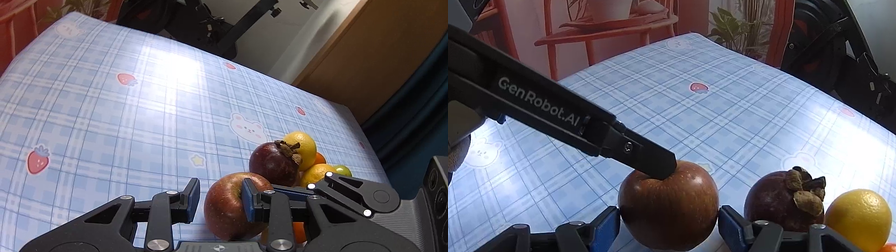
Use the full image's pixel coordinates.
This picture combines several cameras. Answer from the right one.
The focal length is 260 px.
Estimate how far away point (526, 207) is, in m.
0.201
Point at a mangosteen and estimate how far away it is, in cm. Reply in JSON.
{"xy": [780, 203], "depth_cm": 13.8}
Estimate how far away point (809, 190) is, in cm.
13.7
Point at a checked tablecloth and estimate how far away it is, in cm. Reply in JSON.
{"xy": [704, 120], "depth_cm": 28.3}
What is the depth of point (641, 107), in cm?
30.3
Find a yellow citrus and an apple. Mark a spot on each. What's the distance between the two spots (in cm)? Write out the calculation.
Yellow citrus: at (857, 220), depth ≈ 12.8 cm
Apple: at (669, 206), depth ≈ 11.4 cm
Offset in the image plane ≈ 12.4 cm
Depth offset = 12.8 - 11.4 = 1.4 cm
Straight-line distance = sqrt(offset in the image plane^2 + depth offset^2) = sqrt(12.4^2 + 1.4^2) = 12.5 cm
